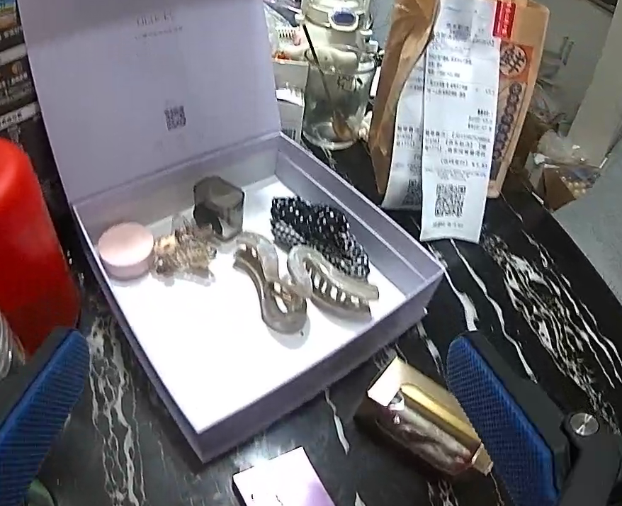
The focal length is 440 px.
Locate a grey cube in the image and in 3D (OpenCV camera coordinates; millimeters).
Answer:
[219, 202], at (-79, -43, 367)

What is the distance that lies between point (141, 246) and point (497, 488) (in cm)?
34.5

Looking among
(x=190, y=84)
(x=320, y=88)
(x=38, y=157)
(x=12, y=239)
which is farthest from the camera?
(x=320, y=88)

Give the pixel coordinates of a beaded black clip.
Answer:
[320,232]

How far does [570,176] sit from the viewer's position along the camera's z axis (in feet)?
4.85

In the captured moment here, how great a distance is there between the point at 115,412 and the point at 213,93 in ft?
0.92

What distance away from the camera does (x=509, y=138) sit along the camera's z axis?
16.96 inches

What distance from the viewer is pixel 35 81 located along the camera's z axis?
0.26 metres

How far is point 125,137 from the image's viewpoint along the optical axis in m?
0.33

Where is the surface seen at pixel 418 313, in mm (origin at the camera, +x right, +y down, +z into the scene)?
(89, 51, 353)

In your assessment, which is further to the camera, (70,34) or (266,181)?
(266,181)

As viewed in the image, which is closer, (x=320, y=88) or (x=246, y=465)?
(x=246, y=465)

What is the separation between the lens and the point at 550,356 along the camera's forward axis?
1.159 ft

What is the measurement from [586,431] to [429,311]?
31.2cm

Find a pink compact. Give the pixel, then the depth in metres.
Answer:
(125, 250), 0.341 metres

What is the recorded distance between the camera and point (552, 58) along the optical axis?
1.89m

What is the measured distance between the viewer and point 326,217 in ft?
1.16

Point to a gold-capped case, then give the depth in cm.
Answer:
[430, 424], 26.1 cm

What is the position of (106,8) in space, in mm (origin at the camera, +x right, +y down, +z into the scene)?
(-159, -191, 275)

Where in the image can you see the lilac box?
[398, 303]

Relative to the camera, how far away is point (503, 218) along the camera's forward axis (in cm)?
47.6

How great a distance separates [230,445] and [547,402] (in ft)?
0.77
